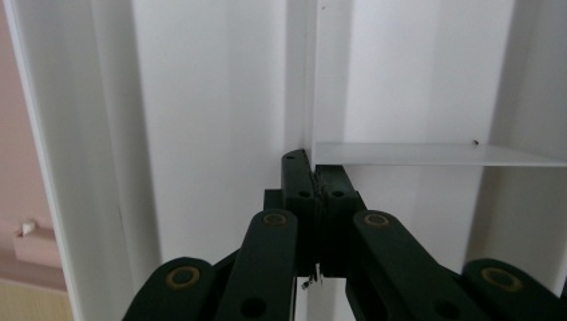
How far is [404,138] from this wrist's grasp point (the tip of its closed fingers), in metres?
0.082

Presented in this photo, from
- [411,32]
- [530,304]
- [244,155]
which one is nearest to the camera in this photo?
[530,304]

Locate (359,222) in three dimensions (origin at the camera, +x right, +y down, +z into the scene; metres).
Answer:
(0.019, 0.016, 0.074)

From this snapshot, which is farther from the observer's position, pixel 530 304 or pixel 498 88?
pixel 498 88

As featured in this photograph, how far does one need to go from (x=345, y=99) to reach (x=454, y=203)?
8.9 centimetres

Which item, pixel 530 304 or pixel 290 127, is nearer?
pixel 530 304

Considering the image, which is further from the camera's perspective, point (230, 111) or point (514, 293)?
point (230, 111)

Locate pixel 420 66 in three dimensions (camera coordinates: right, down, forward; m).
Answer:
(0.073, -0.050, 0.154)

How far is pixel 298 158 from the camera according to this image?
0.419ft

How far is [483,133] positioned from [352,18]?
97mm

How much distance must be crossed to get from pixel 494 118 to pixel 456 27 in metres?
0.054

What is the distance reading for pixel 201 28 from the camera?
16.0 centimetres

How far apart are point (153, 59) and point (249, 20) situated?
60mm

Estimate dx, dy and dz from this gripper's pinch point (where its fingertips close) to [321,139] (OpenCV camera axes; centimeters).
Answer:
(1.2, -2.0, 5.5)

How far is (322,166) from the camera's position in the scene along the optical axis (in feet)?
0.380

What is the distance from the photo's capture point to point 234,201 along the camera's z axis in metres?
0.180

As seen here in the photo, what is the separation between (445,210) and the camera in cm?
17.2

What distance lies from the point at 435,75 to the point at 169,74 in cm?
14.8

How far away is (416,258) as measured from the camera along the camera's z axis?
0.060 m

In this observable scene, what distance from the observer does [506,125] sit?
6.27 inches

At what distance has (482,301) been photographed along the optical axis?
0.054 metres

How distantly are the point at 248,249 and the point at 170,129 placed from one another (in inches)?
5.18

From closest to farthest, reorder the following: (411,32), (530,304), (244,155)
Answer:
(530,304), (411,32), (244,155)

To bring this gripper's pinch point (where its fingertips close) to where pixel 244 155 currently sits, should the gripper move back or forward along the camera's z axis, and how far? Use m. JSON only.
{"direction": "forward", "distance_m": 0.060}

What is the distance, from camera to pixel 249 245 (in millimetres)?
64

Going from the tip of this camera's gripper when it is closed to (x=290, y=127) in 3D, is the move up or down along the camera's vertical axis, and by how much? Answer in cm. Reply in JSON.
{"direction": "up", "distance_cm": 2.6}

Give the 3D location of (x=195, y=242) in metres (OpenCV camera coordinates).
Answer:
(-0.057, 0.054, 0.190)
